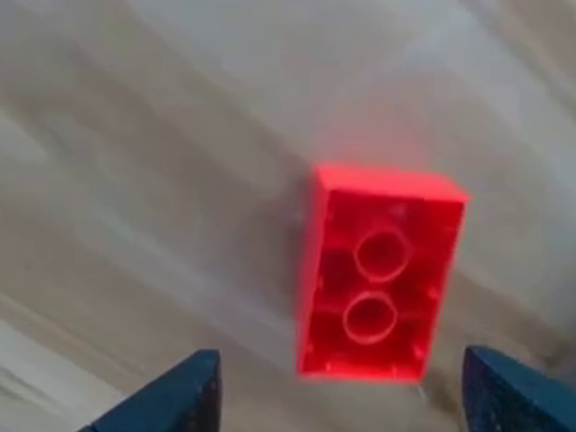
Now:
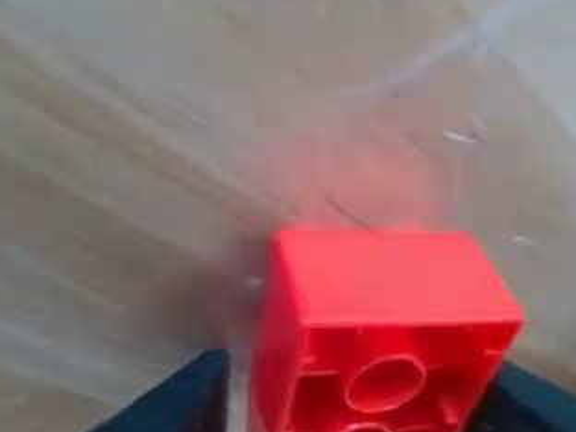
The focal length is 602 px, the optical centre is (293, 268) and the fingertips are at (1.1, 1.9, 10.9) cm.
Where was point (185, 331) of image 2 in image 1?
[253, 256]
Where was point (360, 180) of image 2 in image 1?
[368, 138]
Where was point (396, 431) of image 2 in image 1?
[395, 308]
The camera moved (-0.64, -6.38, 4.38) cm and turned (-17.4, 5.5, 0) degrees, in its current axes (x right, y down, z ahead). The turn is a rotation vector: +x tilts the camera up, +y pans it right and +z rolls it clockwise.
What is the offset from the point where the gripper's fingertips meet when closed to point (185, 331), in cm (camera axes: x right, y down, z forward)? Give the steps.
Match in image 1: (253, 256)
Lens distortion: small
Without the rotation = (253, 256) rotated by (17.4, -5.5, 0) degrees = (190, 65)
Parallax in y = 65 - 331 = -266 px
Pixels from centre = 65 - 268 = -203 px
Depth = (focal length * move down - pixels from centre * move ahead) / parallax = (602 * (-6.38) - (-203) * 4.38) / (-266) = (-3840.76 - (-889.14)) / (-266) = -2951.62 / (-266) = 11.1 cm
Right of the camera = (x - centre x) * depth / focal length = (185 - 293) * 11.1 / 602 = -2.0 cm
Down from the camera = (y - centre y) * depth / focal length = (331 - 268) * 11.1 / 602 = 1.2 cm
From the fingertips = (right, down, depth) - fingertips = (-2.0, 1.2, 11.1) - (1.1, 1.9, 10.9) = (-3.1, -0.7, 0.2) cm
Between the fingers? maybe
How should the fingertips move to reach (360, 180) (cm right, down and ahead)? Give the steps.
Match in image 1: (368, 138)
Lens distortion: small
Without the rotation = (368, 138) rotated by (17.4, -5.5, 0) degrees = (315, -72)
Parallax in y = -72 - 180 = -252 px
Pixels from centre = -72 - 268 = -340 px
Depth = (focal length * move down - pixels from centre * move ahead) / parallax = (602 * (-6.38) - (-340) * 4.38) / (-252) = (-3840.76 - (-1489.2)) / (-252) = -2351.56 / (-252) = 9.3 cm
Right of the camera = (x - centre x) * depth / focal length = (360 - 293) * 9.3 / 602 = 1.0 cm
Down from the camera = (y - centre y) * depth / focal length = (180 - 268) * 9.3 / 602 = -1.4 cm
From the fingertips = (right, down, depth) - fingertips = (1.0, -1.4, 9.3) - (1.1, 1.9, 10.9) = (-0.1, -3.3, -1.6) cm
Between the fingers? no
